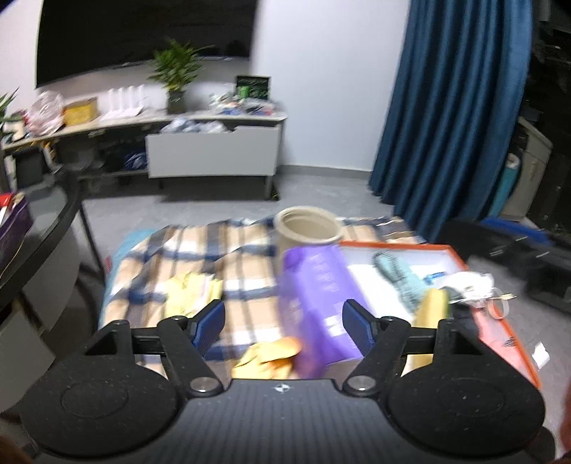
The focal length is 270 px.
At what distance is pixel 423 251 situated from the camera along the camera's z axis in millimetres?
366

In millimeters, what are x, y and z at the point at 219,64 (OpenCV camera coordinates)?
(-306, -786, 1050)

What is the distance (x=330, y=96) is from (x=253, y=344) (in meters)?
1.307

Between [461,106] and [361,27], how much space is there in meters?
0.668

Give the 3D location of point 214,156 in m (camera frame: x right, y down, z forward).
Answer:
(-0.264, -0.285, 0.956)

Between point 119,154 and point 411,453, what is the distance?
1.259 metres

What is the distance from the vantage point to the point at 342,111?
1.298m

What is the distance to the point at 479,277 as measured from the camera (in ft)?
0.876

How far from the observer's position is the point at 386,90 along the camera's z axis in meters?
1.238

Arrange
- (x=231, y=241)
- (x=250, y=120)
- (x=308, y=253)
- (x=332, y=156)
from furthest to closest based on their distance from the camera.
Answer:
(x=332, y=156) > (x=250, y=120) > (x=231, y=241) > (x=308, y=253)

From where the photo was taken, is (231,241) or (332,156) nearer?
(231,241)

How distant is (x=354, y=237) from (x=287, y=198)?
84.7 cm

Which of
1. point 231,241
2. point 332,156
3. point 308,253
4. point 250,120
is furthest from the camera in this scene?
point 332,156

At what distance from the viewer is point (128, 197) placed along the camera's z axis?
110.0 cm

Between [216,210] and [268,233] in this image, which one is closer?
[268,233]

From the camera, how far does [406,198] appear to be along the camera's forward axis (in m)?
1.160

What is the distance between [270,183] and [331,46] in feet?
2.499

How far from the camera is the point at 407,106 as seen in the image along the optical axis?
3.606ft

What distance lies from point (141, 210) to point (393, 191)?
1.198 meters

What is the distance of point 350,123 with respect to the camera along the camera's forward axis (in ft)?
4.416

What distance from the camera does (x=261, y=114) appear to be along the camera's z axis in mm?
1029

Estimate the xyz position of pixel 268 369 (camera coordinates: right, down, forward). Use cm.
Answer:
(-1.5, 12.0, 21.3)
